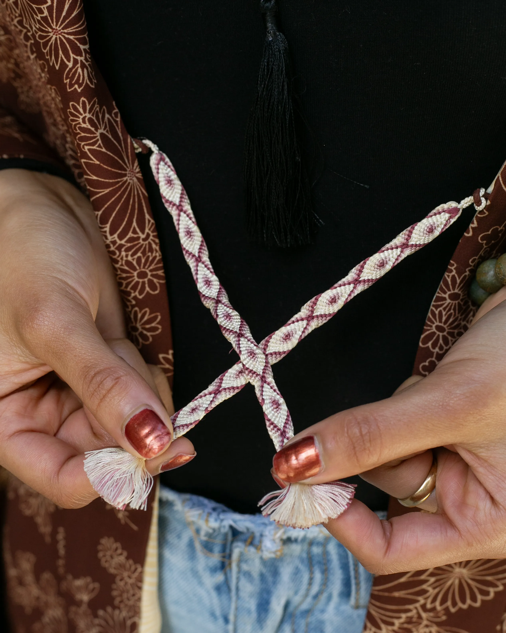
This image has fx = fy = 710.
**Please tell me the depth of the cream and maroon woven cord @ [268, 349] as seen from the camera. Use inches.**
Approximately 10.7 inches.

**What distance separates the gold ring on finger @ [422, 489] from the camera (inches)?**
Approximately 9.7 inches.

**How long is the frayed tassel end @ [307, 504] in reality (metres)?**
Approximately 0.030 metres.

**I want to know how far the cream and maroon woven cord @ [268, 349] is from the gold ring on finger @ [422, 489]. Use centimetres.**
Approximately 7.5 centimetres.

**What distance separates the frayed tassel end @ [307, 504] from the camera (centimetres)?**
Approximately 22.6 centimetres.

